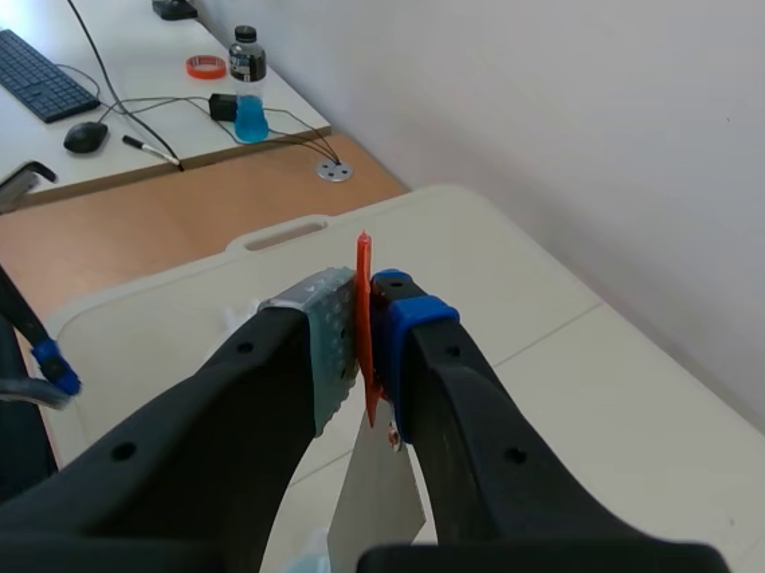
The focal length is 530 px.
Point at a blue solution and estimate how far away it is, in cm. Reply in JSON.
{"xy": [251, 125], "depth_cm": 110.3}
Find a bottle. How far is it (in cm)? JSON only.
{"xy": [244, 53], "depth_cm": 98.0}
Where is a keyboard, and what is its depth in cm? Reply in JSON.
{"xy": [10, 59], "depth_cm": 115.8}
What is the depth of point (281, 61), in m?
1.327
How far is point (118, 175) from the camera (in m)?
0.971
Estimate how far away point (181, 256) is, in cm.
86.6
